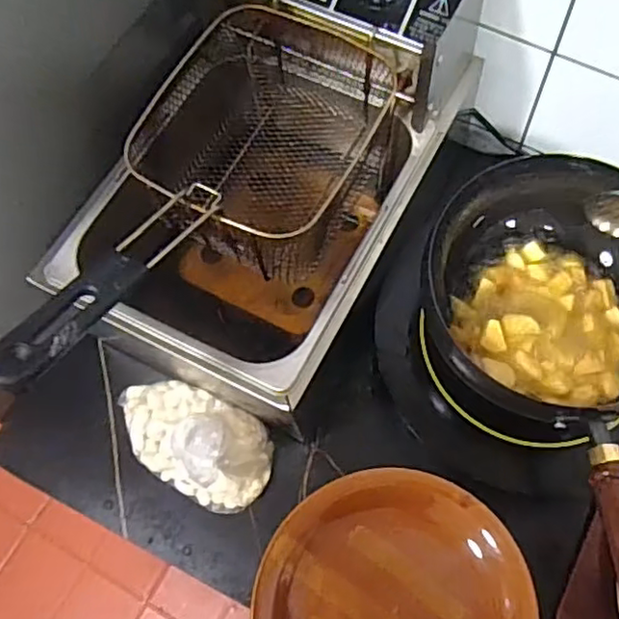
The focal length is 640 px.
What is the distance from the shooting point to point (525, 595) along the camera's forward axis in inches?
16.71

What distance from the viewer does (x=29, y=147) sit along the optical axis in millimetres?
676

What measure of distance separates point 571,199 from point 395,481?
12.20 inches

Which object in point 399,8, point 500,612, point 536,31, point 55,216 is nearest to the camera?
point 500,612

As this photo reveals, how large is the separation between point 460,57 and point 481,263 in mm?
214

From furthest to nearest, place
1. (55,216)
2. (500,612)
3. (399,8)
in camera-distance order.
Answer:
(55,216), (399,8), (500,612)

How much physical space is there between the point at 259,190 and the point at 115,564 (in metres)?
1.09

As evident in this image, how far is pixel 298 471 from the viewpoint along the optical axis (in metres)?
0.69

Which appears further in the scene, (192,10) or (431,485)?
(192,10)

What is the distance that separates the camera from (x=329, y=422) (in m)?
0.74

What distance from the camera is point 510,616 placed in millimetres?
423

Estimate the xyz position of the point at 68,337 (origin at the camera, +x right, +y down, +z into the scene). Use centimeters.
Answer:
(-15.0, 1.8, 41.6)

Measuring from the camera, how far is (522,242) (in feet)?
2.15

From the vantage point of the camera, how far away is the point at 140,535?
0.67 meters

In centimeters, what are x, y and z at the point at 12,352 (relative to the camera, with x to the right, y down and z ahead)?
(-17.6, 2.6, 39.7)

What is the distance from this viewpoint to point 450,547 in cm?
45.3

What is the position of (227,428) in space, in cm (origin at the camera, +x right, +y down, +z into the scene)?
(-8.1, 12.2, 65.9)

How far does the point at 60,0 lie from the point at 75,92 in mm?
88

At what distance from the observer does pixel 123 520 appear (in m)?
0.67

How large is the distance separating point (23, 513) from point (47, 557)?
10.9 cm

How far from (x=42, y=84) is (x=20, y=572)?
44.71 inches

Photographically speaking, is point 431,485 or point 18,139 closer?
point 431,485
